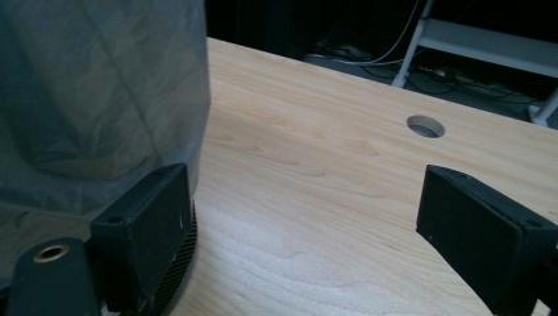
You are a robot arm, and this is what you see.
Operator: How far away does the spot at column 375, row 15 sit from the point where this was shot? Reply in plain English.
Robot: The spot at column 375, row 15 appears at a camera distance of 183.5 cm.
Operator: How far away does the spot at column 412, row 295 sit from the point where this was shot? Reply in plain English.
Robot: The spot at column 412, row 295 appears at a camera distance of 22.1 cm.
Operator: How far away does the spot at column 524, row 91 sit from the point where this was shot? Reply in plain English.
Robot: The spot at column 524, row 91 appears at a camera distance of 168.3 cm.
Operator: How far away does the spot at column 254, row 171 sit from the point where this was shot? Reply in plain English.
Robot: The spot at column 254, row 171 appears at a camera distance of 30.8 cm.
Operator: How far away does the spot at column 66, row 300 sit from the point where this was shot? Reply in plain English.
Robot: The spot at column 66, row 300 appears at a camera distance of 4.6 cm.
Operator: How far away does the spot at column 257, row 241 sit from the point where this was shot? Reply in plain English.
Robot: The spot at column 257, row 241 appears at a camera distance of 24.9 cm.
